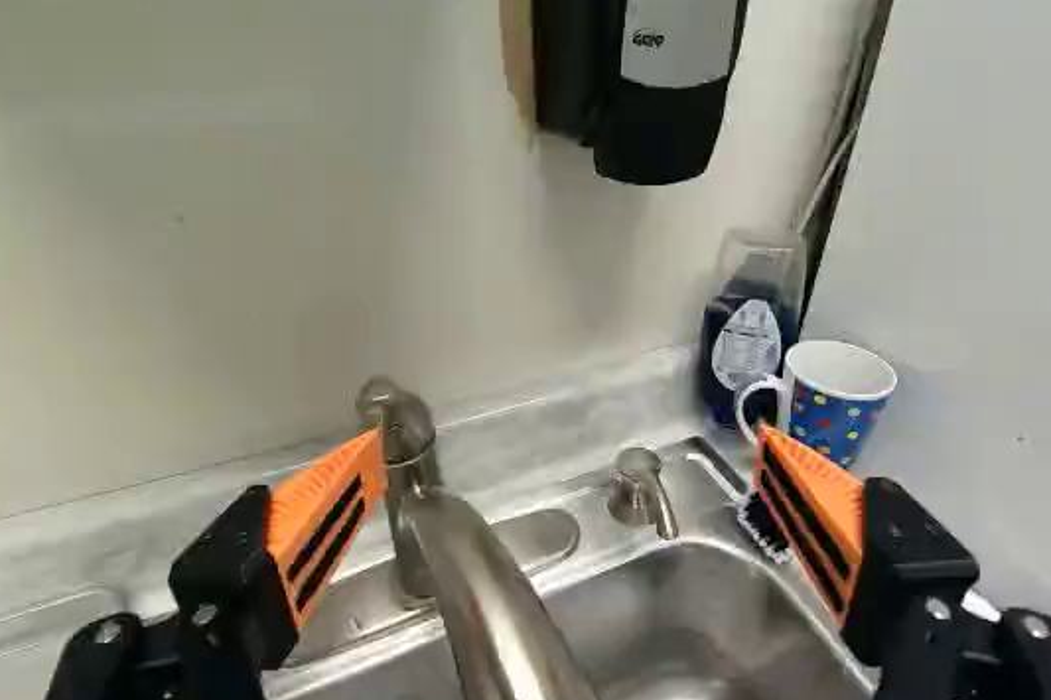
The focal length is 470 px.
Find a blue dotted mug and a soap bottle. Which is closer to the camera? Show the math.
Blue dotted mug: pixel (837, 385), depth ≈ 41.3 cm
Soap bottle: pixel (750, 330), depth ≈ 45.4 cm
Depths: 41.3 < 45.4
Closer: blue dotted mug
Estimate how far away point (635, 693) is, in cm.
47.8
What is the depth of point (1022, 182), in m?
0.309
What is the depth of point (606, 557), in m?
0.424
